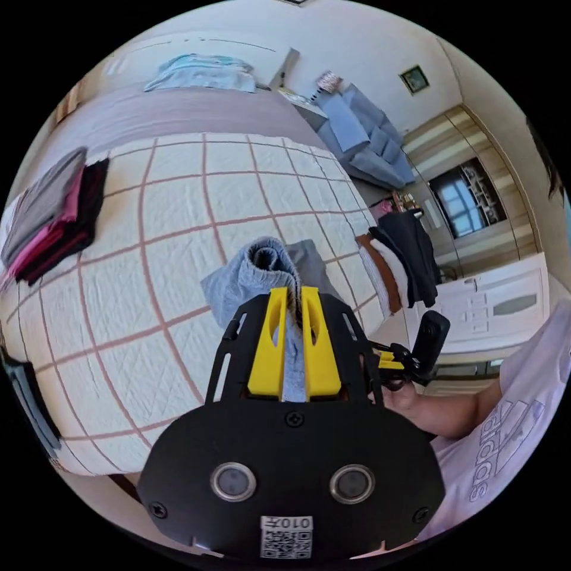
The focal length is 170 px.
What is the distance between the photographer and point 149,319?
0.255m

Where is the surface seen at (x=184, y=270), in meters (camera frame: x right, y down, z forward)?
(-0.212, -0.045, 0.307)

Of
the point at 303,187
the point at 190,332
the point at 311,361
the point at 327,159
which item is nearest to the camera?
the point at 311,361

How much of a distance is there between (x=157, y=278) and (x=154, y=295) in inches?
1.45

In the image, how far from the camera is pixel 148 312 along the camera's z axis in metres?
0.255

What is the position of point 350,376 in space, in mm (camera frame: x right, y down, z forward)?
(28, 37, 64)

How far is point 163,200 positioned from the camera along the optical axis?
0.301 metres

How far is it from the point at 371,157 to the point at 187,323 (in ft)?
7.607

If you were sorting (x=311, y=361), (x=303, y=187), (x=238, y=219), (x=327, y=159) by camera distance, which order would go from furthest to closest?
(x=327, y=159), (x=303, y=187), (x=238, y=219), (x=311, y=361)

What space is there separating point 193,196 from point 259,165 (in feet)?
0.873

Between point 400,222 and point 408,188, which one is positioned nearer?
point 400,222

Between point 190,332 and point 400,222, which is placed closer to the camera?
point 190,332

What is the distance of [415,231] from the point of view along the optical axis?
50.4 cm

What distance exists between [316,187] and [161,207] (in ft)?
1.783

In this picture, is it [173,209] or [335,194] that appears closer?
[173,209]

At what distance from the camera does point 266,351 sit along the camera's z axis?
0.077 metres

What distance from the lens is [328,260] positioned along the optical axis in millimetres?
509

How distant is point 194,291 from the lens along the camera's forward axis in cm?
30.9

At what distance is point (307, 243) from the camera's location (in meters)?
0.469

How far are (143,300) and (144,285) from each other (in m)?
0.030

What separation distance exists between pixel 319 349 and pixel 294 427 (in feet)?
0.133

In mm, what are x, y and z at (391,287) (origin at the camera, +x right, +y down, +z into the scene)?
(386, -16, 548)

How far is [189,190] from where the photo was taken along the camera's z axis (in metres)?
0.338
